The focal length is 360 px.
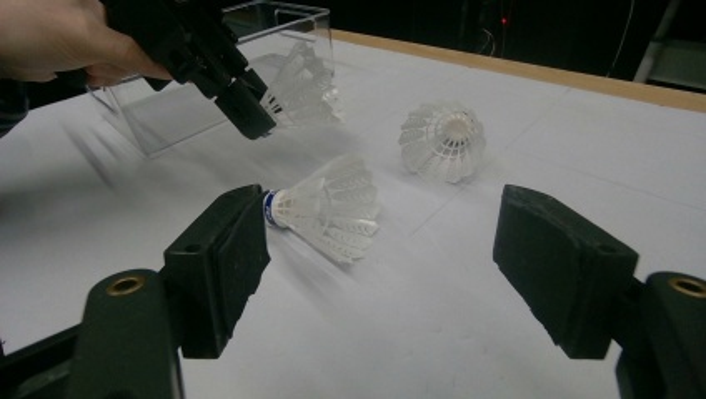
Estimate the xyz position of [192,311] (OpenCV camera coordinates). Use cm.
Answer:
(-3.0, 2.1, 6.8)

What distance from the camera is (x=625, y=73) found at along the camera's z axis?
4.772 ft

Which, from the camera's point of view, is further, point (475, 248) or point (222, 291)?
point (475, 248)

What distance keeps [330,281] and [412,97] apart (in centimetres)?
25.8

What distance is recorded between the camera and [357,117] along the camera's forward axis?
0.371 meters

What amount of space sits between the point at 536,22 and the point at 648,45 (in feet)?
1.441

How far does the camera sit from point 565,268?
0.241ft

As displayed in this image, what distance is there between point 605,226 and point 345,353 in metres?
0.183

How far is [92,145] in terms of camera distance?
373 millimetres

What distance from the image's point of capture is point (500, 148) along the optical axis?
1.006 feet

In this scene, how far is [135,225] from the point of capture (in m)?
0.270

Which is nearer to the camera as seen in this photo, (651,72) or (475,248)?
(475,248)

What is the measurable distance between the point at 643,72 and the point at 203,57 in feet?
5.807

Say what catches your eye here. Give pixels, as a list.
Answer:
- tray (283, 42)

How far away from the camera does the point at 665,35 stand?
1.319 meters

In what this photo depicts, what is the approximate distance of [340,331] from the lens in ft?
0.621

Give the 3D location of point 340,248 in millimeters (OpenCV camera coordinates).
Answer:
(-5, 32, 235)

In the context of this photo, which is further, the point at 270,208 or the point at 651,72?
the point at 651,72
